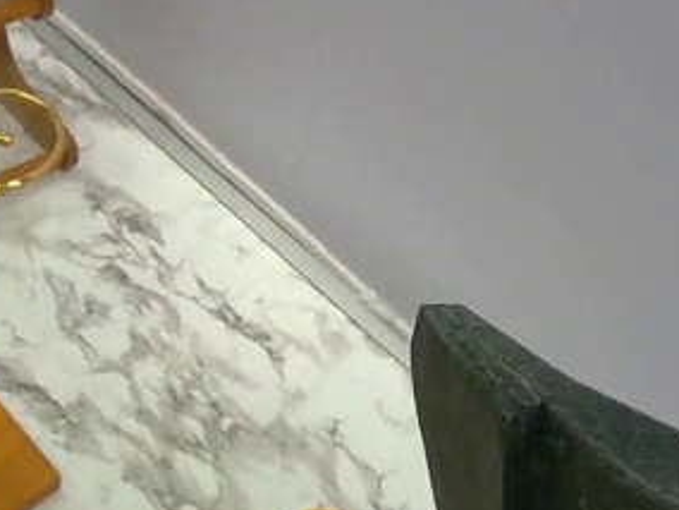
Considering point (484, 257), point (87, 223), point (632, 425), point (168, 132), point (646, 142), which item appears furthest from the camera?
point (168, 132)

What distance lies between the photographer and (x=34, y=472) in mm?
611

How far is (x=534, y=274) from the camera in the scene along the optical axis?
26.99 inches

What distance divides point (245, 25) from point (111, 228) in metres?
0.20

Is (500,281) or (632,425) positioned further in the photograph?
(500,281)

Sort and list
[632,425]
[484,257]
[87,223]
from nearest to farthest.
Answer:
[632,425] → [484,257] → [87,223]

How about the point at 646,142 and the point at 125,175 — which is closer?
the point at 646,142

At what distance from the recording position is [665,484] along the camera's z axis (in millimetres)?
81

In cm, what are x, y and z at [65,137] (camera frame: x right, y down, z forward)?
(-23.2, -9.9, 77.4)

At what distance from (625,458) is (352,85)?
64.2 centimetres

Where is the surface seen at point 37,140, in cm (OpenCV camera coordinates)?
(-26.7, -10.1, 80.6)

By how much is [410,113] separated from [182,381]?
26.0 cm

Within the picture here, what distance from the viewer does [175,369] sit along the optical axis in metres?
0.71

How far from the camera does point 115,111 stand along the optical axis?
2.831ft

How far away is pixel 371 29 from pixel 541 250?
19.5 cm

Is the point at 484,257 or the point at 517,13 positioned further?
the point at 484,257

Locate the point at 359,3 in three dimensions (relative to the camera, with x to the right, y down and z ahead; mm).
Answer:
(14, -179, 668)

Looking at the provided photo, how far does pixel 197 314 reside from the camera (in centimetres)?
74.5

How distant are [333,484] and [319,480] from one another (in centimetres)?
1.1

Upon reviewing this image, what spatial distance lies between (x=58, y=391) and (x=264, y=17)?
0.33 metres

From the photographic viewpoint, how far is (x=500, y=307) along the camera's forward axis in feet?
2.38

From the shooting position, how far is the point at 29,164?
0.77 m

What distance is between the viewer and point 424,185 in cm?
71.5
